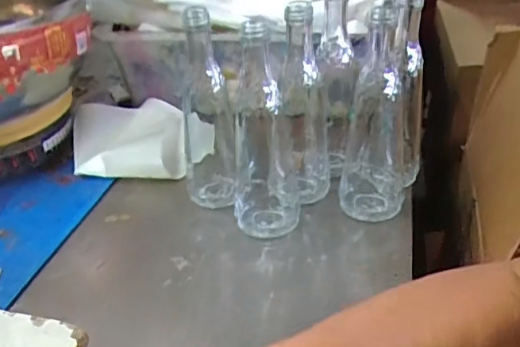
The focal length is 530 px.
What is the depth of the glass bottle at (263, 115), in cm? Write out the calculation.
Edges: (262, 22), (261, 238)
Real size: about 21.2 cm
Size in the image = sqrt((262 - 261)^2 + (238 - 22)^2) = 216 px
Depth = focal length * real size / size in the image = 530 * 21.2 / 216 = 52.0 cm
